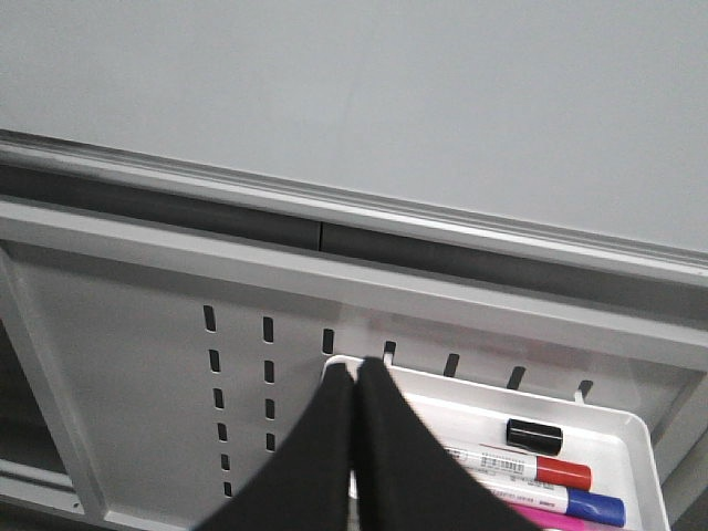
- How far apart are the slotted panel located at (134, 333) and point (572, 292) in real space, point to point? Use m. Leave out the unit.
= 0.288
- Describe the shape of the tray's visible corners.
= The tray's visible corners are rounded.
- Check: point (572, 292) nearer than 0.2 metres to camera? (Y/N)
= N
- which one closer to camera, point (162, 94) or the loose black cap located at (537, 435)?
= point (162, 94)
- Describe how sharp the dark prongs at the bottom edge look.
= Blurry and out of focus.
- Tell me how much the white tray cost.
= Can't tell from the photo.
